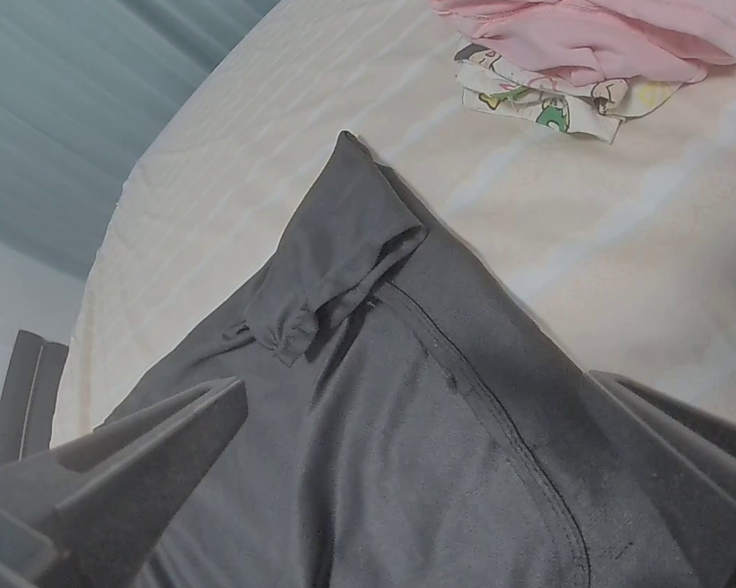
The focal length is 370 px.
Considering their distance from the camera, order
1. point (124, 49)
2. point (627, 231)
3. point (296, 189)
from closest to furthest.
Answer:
point (627, 231) → point (296, 189) → point (124, 49)

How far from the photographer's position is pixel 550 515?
133mm

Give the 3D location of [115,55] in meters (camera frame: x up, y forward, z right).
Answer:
(0.867, 1.095, -1.038)

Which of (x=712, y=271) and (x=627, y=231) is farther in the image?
(x=627, y=231)

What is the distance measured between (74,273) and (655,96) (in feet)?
9.271

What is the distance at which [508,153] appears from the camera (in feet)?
0.647

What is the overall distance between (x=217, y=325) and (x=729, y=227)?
378mm

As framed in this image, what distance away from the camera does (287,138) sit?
40.1cm

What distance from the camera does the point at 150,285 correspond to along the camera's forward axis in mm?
549

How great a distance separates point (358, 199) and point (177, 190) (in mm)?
552

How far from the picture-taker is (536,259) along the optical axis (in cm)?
17.1

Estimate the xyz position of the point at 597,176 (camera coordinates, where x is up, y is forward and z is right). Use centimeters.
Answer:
(5.5, 15.7, 11.6)

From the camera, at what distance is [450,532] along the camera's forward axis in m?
0.159

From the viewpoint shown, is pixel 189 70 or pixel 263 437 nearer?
pixel 263 437

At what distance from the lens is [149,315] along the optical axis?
50.2 centimetres

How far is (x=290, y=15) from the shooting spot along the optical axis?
26.23 inches

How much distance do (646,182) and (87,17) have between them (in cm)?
173.0

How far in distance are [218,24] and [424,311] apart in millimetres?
1473

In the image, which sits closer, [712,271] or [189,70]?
[712,271]

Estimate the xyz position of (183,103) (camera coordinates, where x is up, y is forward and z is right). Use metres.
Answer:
(0.765, 1.341, -0.813)

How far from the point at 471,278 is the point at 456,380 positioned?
5.1 centimetres

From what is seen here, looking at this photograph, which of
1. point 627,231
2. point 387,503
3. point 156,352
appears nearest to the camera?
point 627,231

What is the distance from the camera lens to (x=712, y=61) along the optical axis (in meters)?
0.107
